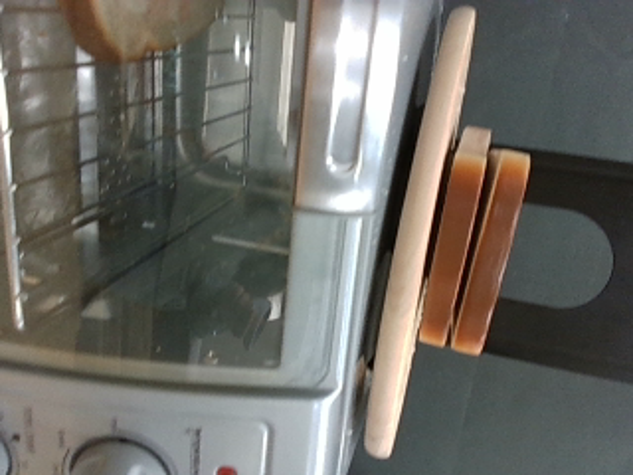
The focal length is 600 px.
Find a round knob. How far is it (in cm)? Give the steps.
Pixel: (103, 458)
Opposite edges: (76, 457), (155, 457)
Apparent size = 155 - 76 = 79 px
Physical size ≈ 2.9 cm
Distance = focal length × physical size / apparent size = 600 × 2.9 / 79 = 22.0 cm
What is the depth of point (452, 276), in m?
0.244
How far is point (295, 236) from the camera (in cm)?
20.1
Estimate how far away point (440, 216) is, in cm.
24.5
